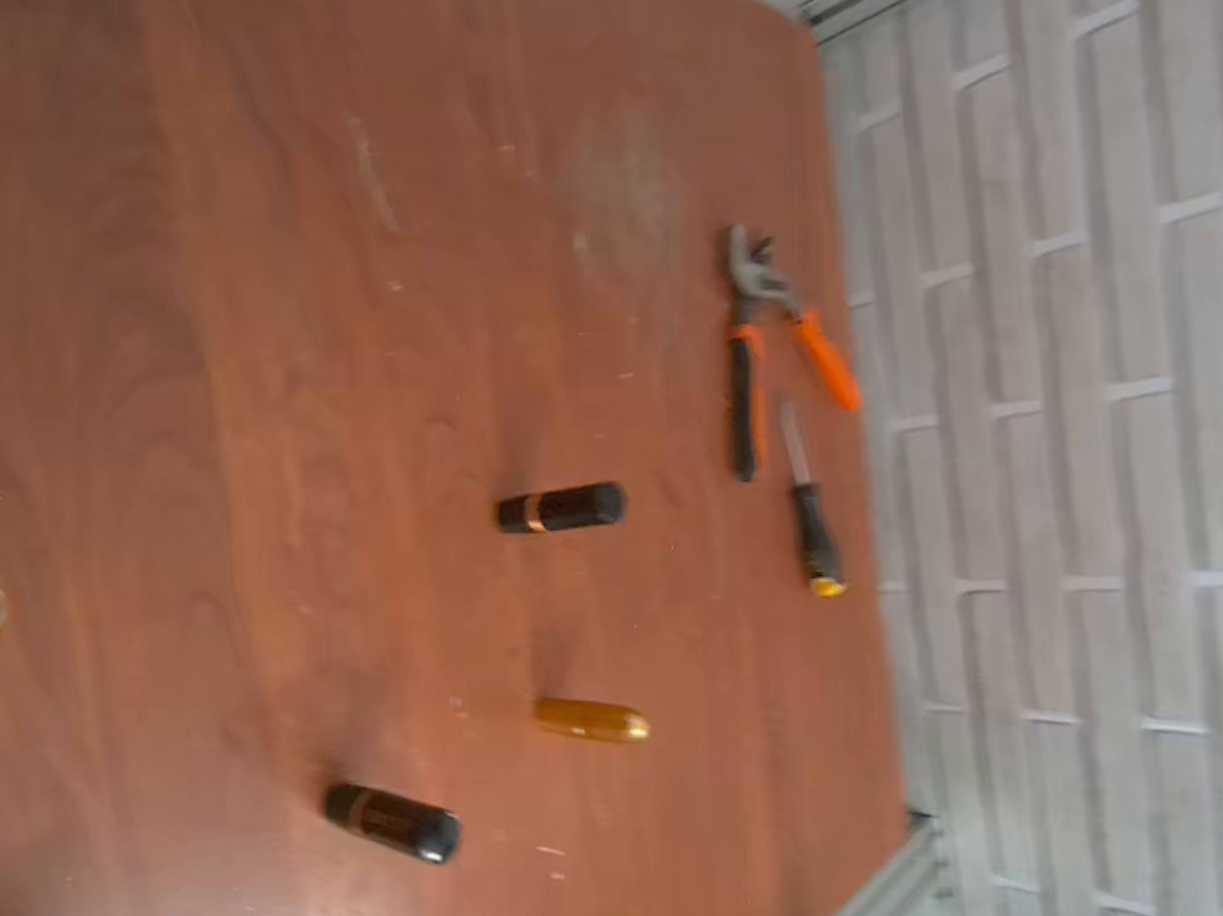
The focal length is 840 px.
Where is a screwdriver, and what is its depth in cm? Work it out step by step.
Pixel: (817, 552)
Edge pixels: (788, 403), (827, 596)
Apparent span = √((827 - 788)² + (596 - 403)²) = 197 px
True span ≈ 15.2 cm
Depth = focal length · true span / apparent span = 840 · 15.2 / 197 = 64.8 cm
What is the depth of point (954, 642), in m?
0.806
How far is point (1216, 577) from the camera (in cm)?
65.3
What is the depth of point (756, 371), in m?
0.632
